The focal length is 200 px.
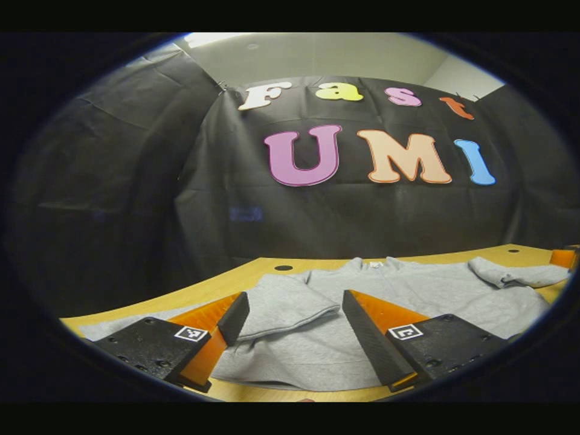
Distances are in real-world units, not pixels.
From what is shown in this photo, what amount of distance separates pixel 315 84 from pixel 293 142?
46.9 cm

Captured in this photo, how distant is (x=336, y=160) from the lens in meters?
0.74

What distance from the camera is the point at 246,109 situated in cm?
82.1

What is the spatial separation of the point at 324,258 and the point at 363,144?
0.56 metres

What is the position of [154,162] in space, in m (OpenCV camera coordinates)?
(-0.566, -0.268, 0.633)

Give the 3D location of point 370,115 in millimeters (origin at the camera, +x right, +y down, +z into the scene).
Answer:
(364, -548, 723)

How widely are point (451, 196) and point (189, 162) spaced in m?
1.15

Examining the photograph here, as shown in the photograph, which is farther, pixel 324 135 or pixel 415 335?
pixel 324 135

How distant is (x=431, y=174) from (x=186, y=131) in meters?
1.11

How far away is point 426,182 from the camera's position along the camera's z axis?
60.3cm

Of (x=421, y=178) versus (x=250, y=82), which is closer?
(x=421, y=178)

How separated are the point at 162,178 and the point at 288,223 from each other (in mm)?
597

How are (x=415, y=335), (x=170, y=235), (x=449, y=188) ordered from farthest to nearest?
1. (x=170, y=235)
2. (x=449, y=188)
3. (x=415, y=335)

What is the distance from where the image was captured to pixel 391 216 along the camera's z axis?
65.7 centimetres

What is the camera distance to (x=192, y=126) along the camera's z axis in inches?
30.80

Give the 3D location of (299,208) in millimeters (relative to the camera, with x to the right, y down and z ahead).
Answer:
(40, -43, 775)

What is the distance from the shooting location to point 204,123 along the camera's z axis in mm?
829

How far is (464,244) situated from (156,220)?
125.3 cm

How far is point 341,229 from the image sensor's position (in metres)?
0.74

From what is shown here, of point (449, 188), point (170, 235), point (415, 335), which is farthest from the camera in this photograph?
point (170, 235)

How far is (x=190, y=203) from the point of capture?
0.79 metres

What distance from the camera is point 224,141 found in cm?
81.7

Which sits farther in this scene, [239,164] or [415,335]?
[239,164]
